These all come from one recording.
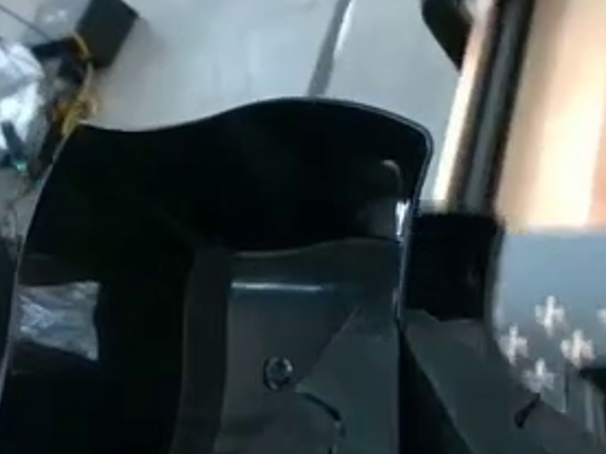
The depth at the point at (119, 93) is 2.66m.
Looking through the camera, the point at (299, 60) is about 2.02m away.
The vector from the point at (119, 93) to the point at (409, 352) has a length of 2.72m.
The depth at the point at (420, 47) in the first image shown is 1.73m.
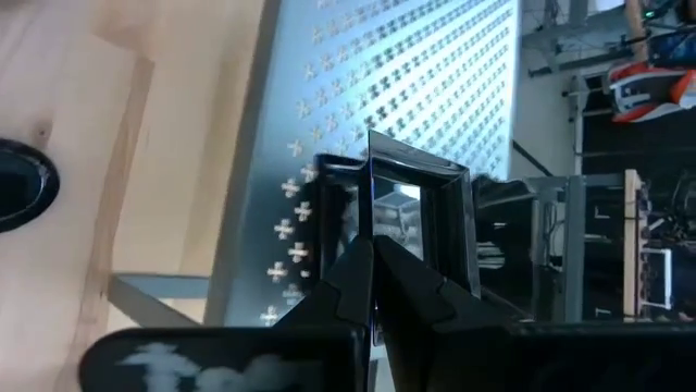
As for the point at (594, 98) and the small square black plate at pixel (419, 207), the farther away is the point at (594, 98).
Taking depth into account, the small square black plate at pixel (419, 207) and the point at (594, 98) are 4.46m apart.
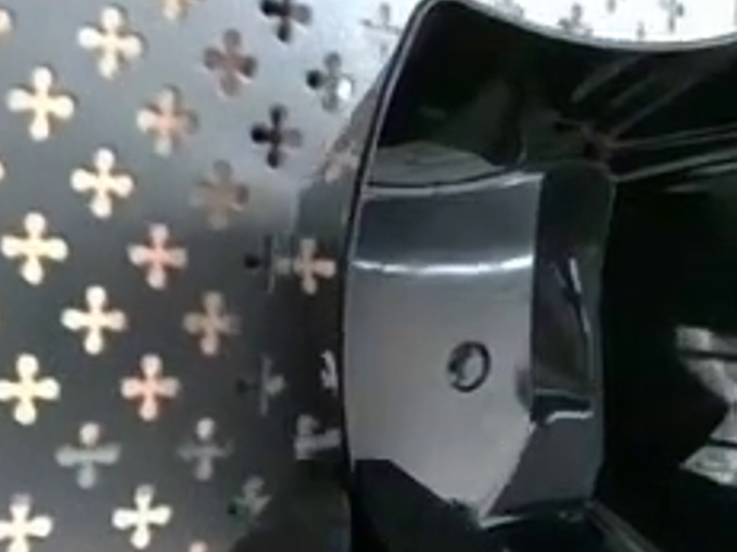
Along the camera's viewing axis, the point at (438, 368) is 0.16m out.
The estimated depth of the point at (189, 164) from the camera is 0.13m.
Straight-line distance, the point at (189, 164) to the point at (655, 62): 0.06m.
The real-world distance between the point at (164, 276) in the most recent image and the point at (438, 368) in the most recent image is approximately 0.05m.
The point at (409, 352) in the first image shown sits 0.09m from the camera.
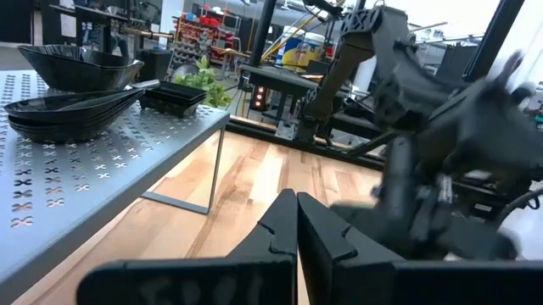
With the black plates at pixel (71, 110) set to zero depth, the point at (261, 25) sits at 0.97m.
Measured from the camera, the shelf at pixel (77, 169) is 0.16m away.
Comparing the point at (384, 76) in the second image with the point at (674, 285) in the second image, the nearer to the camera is the point at (384, 76) in the second image.
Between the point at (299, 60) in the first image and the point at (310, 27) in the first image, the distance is 0.12m.
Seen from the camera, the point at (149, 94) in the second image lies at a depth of 0.24m.
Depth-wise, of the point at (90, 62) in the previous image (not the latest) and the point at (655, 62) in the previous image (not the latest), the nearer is the point at (90, 62) in the previous image (not the latest).
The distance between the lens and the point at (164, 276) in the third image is 0.13m.
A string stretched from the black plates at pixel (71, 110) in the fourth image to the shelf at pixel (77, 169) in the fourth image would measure 0.05m.
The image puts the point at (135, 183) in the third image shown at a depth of 0.12m.
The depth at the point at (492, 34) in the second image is 0.27m.
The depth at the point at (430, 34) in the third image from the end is 0.21m.
